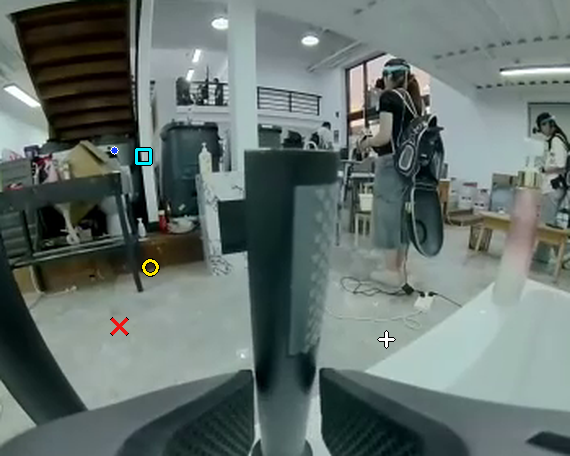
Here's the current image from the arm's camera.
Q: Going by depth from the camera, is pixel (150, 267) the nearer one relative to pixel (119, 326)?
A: No
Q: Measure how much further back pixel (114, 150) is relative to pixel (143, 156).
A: 0.40 m
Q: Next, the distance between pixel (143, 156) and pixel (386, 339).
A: 2.38 m
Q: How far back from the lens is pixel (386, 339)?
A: 1.06 m
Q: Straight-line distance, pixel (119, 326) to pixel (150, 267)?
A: 0.89 m
